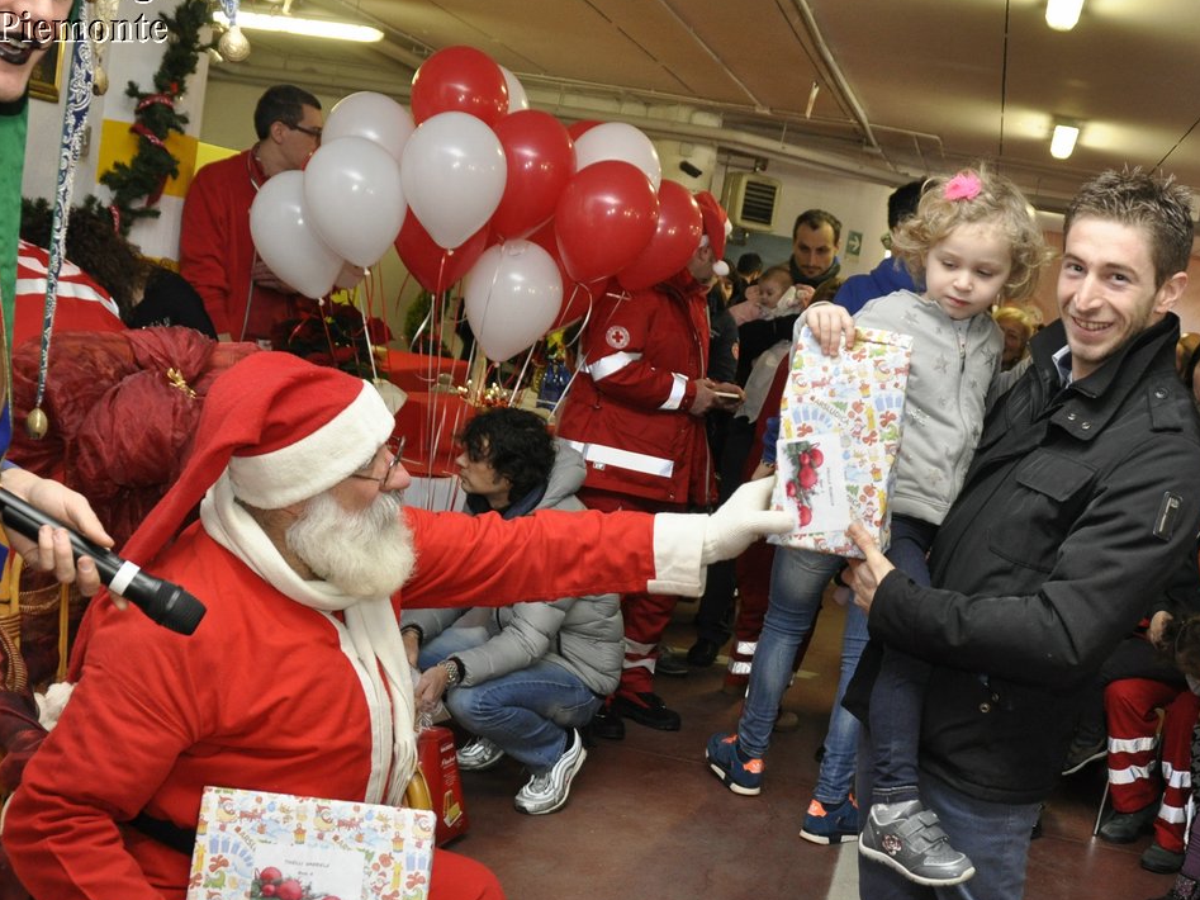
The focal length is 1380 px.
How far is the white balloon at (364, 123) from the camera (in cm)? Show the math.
Edges: (329, 111), (412, 132)
Real size ≈ 29.4 cm
Size in the image = √((412 - 329)² + (132 - 111)²) = 86 px
Depth = focal length · real size / size in the image = 1380 · 29.4 / 86 = 471.8 cm
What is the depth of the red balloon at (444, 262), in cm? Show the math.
Edges: (395, 238), (477, 261)
Real size ≈ 29.5 cm
Size in the image = √((477 - 395)² + (261 - 238)²) = 85 px
Depth = focal length · real size / size in the image = 1380 · 29.5 / 85 = 478.9 cm
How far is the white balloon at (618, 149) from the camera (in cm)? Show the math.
Edges: (572, 145), (660, 164)
Real size ≈ 35.1 cm
Size in the image = √((660 - 572)² + (164 - 145)²) = 90 px
Depth = focal length · real size / size in the image = 1380 · 35.1 / 90 = 538.2 cm
